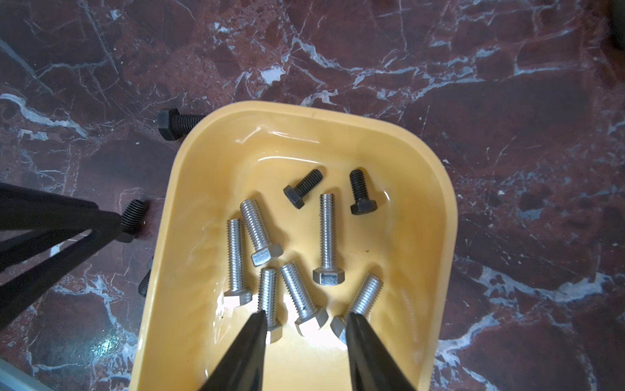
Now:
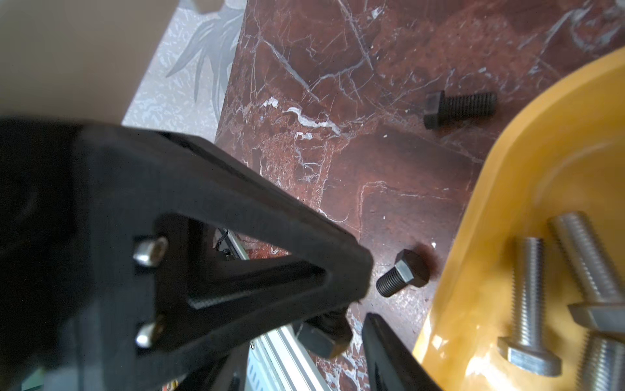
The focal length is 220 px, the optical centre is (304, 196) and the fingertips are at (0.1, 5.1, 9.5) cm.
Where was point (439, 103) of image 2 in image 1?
[169, 120]
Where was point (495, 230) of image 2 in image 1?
[206, 211]
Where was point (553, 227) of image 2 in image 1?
[240, 209]
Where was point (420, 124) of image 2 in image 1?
[161, 135]
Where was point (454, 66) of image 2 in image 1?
[186, 90]
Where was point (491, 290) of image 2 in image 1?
[219, 261]
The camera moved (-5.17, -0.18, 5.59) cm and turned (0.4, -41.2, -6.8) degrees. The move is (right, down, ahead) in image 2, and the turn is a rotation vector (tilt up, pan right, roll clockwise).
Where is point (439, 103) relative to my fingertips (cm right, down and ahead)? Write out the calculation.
Match in image 1: (169, 120)
Lens distortion: small
Corrected for the turn = (169, 120) rotated by (-0.4, 41.2, 6.8) degrees = (350, 127)
Parallax in x = 350 - 439 = -89 px
Pixels from centre = 350 - 304 = 46 px
Depth = (focal length * move right - pixels from centre * move ahead) / parallax = (220 * (-5.17) - 46 * 5.59) / (-89) = (-1137.4 - 257.14) / (-89) = -1394.54 / (-89) = 15.7 cm
Right of the camera ≈ 9.6 cm
Down from the camera ≈ -6.2 cm
From the fingertips = (right, down, depth) - fingertips = (9.6, -6.2, 15.7) - (0.1, 5.1, 9.5) = (9.5, -11.3, 6.2) cm
Would closing now pinch that exact spot? no
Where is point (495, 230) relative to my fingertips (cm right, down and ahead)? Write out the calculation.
Match in image 1: (206, 211)
Lens distortion: small
Corrected for the turn = (206, 211) rotated by (-0.4, 41.2, 6.8) degrees = (371, 210)
Parallax in x = 371 - 495 = -124 px
Pixels from centre = 371 - 304 = 67 px
Depth = (focal length * move right - pixels from centre * move ahead) / parallax = (220 * (-5.17) - 67 * 5.59) / (-124) = (-1137.4 - 374.53) / (-124) = -1511.93 / (-124) = 12.2 cm
Right of the camera = (x - centre x) * depth / focal length = (495 - 304) * 12.2 / 220 = 10.6 cm
Down from the camera = (y - centre y) * depth / focal length = (230 - 196) * 12.2 / 220 = 1.9 cm
From the fingertips = (right, down, depth) - fingertips = (10.6, 1.9, 12.2) - (0.1, 5.1, 9.5) = (10.5, -3.2, 2.7) cm
Would closing now pinch that exact spot? no
